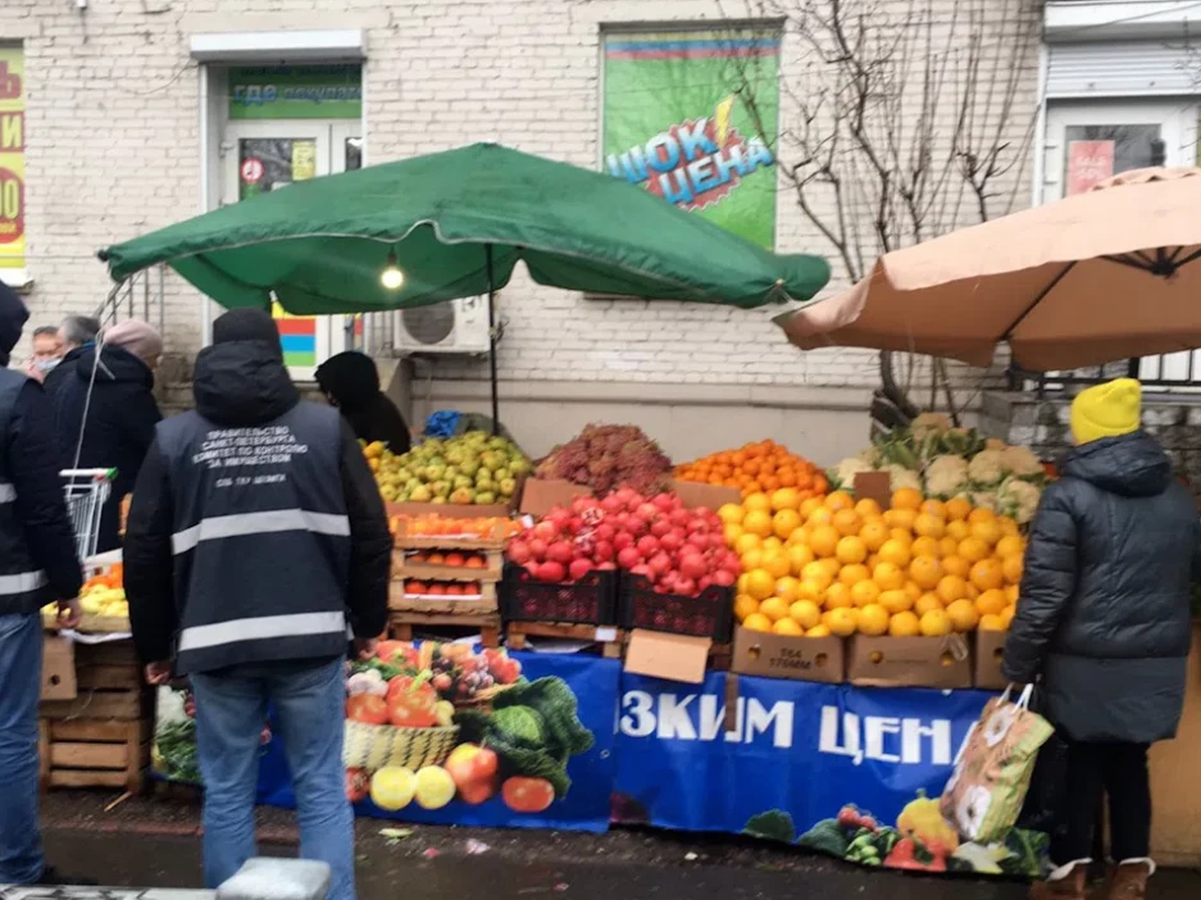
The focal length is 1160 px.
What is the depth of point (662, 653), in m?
4.500
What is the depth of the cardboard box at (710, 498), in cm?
539.5
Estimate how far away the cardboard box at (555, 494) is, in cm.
540.2
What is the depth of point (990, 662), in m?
4.332
